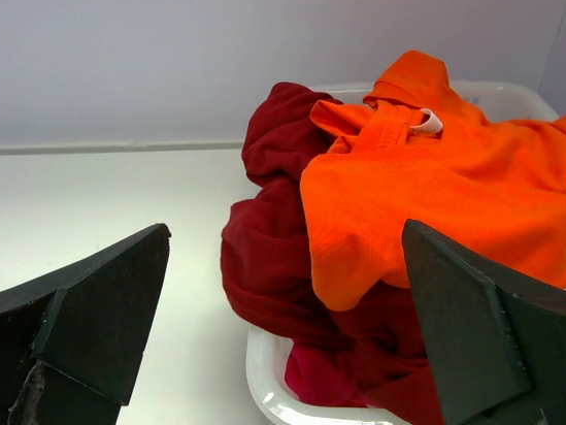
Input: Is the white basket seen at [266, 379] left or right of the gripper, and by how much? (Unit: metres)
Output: 0.012 metres to the left, roughly.
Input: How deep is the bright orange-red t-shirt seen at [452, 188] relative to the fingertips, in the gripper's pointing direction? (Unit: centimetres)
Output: About 5.1 centimetres along the axis.
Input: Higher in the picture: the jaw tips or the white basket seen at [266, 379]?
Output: In the picture, the jaw tips appear higher than the white basket seen at [266, 379].
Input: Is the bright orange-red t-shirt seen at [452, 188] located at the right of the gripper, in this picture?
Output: Yep
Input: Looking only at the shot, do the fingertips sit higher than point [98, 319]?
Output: Yep.
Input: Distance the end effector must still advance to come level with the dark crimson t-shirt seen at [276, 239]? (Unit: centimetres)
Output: 4.1 centimetres or so.
